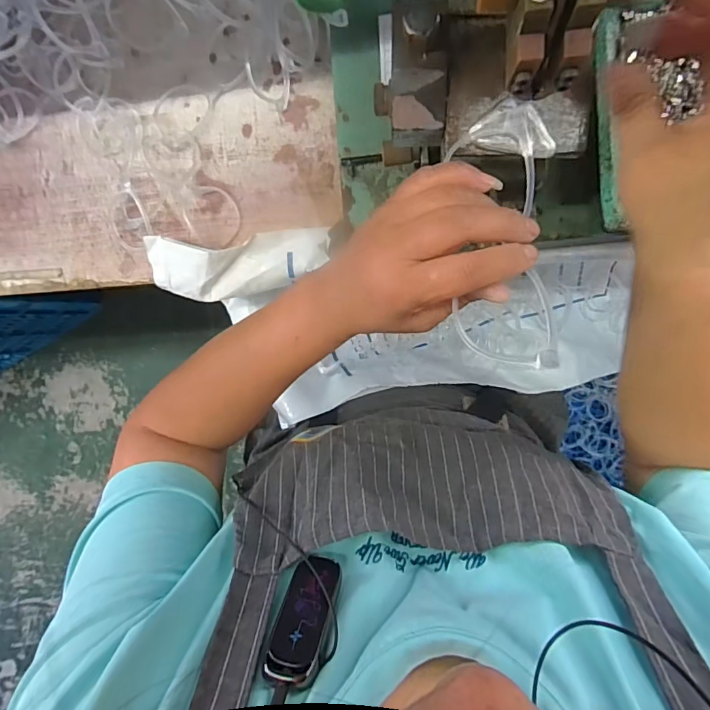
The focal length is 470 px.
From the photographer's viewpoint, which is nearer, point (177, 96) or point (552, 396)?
point (177, 96)

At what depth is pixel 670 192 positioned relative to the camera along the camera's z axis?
0.240 metres

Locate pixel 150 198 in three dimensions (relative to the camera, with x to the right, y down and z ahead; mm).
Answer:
(-214, -164, 487)

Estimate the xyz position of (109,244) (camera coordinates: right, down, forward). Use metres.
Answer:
(-0.264, -0.119, 0.500)

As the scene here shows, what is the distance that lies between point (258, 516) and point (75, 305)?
48.41 inches

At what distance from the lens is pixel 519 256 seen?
0.236m

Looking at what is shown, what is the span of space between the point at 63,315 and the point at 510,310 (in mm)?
1193

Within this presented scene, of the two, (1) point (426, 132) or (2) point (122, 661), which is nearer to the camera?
(2) point (122, 661)

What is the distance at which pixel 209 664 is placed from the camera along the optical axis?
0.215 metres

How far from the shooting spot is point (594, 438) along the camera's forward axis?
0.562 meters

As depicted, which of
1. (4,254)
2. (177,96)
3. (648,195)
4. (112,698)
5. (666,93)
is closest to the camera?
(112,698)

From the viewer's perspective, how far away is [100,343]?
130.2cm

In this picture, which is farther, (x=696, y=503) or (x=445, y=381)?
(x=445, y=381)

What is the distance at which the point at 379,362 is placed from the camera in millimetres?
557

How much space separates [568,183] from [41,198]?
533 mm

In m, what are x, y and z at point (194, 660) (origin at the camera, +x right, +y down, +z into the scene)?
(-0.074, 0.141, 0.214)

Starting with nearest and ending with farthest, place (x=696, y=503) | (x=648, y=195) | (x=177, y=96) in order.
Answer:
(x=648, y=195) < (x=696, y=503) < (x=177, y=96)

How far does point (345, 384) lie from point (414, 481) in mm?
251

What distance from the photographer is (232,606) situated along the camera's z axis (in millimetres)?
237

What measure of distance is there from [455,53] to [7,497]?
5.559 feet

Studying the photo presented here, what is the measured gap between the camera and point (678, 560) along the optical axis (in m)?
0.245

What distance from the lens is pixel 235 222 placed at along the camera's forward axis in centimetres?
47.7

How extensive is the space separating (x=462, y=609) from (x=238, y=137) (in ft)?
1.486
